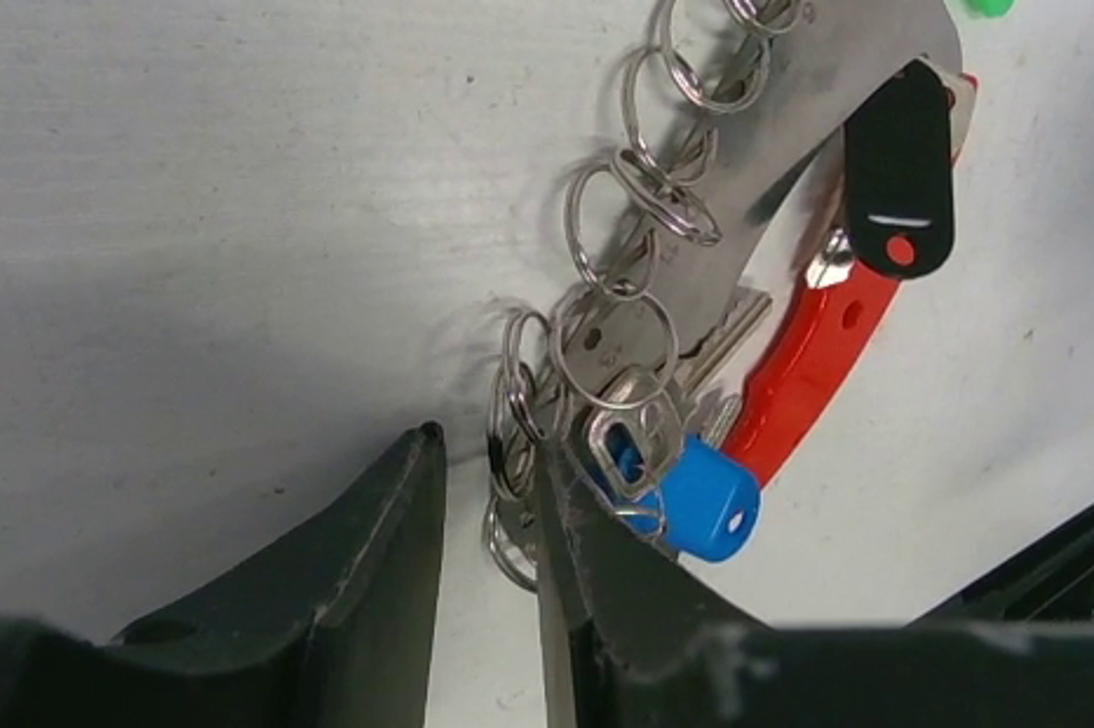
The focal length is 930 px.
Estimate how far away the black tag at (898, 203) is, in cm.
19.2
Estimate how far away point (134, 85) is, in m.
0.105
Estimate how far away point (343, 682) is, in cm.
7.2
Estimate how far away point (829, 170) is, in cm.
19.7
